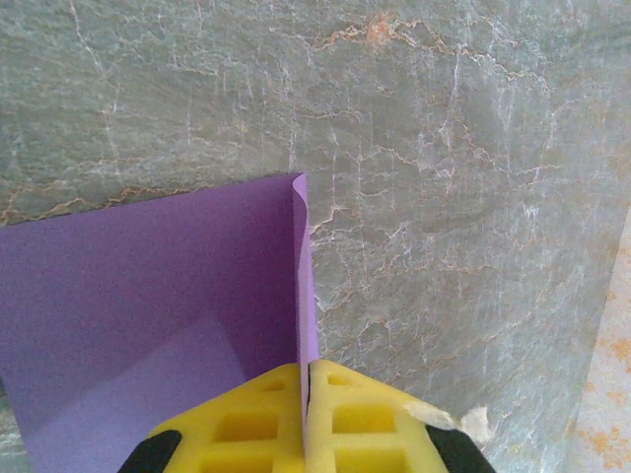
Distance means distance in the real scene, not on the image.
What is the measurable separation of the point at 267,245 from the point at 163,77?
57mm

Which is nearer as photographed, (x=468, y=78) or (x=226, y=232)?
(x=226, y=232)

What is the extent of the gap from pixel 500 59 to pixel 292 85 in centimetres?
15.7

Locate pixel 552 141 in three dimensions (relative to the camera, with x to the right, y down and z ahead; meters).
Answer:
(0.187, -0.075, 0.298)

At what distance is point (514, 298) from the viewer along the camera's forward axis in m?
0.297

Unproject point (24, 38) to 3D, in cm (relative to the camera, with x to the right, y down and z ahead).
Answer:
(-6.1, -4.2, 8.2)

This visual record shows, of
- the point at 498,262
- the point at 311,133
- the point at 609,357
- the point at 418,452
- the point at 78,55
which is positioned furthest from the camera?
the point at 609,357

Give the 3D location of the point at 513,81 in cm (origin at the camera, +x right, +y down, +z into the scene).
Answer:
(12.5, -9.6, 23.7)

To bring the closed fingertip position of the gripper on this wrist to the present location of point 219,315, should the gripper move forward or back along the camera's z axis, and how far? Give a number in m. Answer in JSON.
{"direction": "forward", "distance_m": 0.025}

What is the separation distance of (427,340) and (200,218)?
6.19 inches

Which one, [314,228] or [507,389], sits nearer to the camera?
[314,228]

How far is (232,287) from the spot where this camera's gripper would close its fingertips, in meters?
0.042

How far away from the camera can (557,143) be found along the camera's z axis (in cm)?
30.5

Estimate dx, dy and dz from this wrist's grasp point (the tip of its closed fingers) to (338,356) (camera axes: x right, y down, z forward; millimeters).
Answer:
(11, 17, 75)

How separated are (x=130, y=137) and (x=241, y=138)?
0.033m

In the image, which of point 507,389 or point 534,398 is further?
point 534,398

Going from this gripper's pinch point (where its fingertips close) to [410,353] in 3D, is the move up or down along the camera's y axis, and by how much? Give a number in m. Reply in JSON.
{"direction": "down", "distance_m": 0.027}

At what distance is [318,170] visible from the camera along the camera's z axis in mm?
144

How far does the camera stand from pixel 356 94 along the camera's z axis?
0.150m

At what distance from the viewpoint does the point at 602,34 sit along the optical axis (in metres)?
0.338

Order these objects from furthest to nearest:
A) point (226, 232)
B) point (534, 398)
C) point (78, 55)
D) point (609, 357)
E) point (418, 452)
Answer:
point (609, 357), point (534, 398), point (226, 232), point (78, 55), point (418, 452)

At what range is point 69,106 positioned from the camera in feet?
0.293

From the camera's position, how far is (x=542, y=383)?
38.8 cm

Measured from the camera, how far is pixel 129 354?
10.4 cm

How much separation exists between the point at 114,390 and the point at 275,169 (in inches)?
3.17

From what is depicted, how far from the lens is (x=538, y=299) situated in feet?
1.106

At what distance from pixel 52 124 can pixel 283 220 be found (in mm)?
68
